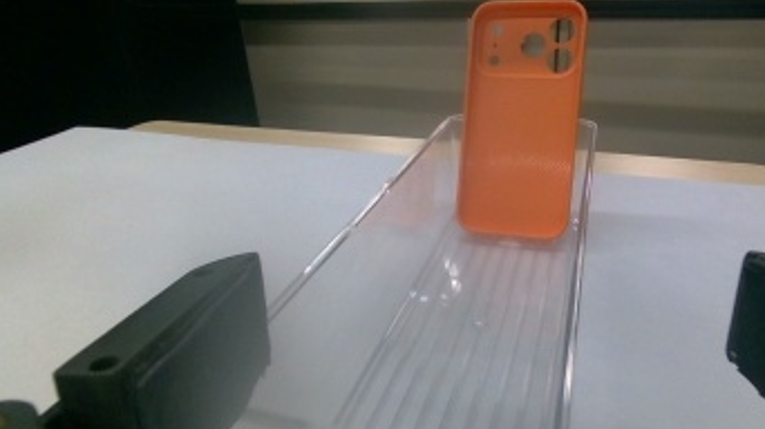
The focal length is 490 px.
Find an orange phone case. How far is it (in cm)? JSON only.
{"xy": [529, 32], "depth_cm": 31.7}
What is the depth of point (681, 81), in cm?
136.9
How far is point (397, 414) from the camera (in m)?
0.212
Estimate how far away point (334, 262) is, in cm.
19.5
